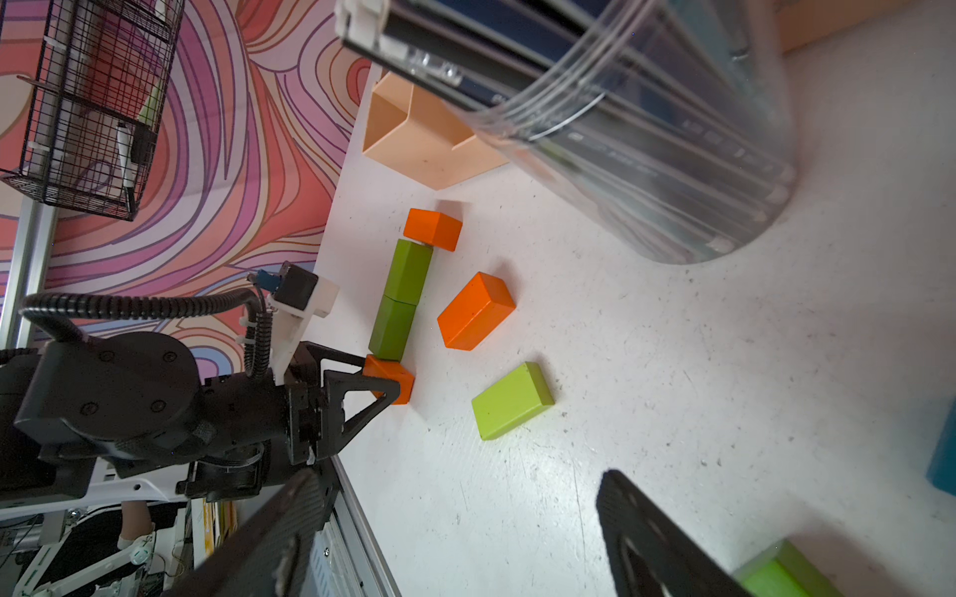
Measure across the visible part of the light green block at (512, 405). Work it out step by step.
Real size ~ 3.2 cm
Edges: (497, 382), (523, 422)
Size in pixels = sqrt((523 - 497)**2 + (422 - 382)**2) = 48 px
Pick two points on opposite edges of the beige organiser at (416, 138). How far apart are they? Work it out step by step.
Real size ~ 12.9 cm
Edges: (369, 109), (486, 171)
Size in pixels = sqrt((486 - 369)**2 + (171 - 109)**2) = 132 px
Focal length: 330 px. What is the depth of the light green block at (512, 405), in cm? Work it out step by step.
Depth = focal length * real size / size in pixels = 330 * 3.2 / 48 = 22.0 cm
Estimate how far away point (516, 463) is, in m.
0.24
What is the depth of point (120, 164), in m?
0.47
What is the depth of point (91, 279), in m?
0.54
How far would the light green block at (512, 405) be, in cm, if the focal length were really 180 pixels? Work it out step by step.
Depth = focal length * real size / size in pixels = 180 * 3.2 / 48 = 12.0 cm
